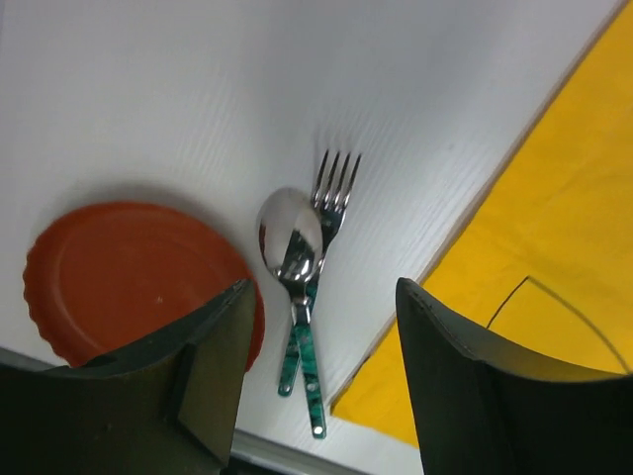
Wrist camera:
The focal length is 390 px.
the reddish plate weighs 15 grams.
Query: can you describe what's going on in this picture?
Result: a pale surface is seen from above, with a reddish plate on the left and a bright yellow cloth-like item on the right. a spoon and a fork lie crossed between them, and two dark gripper fingers poke in from the bottom.
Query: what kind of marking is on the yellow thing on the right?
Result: thin dark lines
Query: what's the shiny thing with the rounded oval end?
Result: it's a metal spoon with a green handle.
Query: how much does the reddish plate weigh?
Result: 15 grams
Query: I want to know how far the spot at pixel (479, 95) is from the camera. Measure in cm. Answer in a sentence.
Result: The range from the camera to the spot at pixel (479, 95) is 22.7 centimeters.
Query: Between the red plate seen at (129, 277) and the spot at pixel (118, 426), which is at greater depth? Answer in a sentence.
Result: For the red plate seen at (129, 277) versus the spot at pixel (118, 426), the deeper object is the red plate seen at (129, 277).
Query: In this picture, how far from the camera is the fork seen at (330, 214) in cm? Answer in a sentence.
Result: Looking through the camera, the fork seen at (330, 214) is about 26.1 centimeters away.
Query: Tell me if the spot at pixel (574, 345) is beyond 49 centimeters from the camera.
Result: no
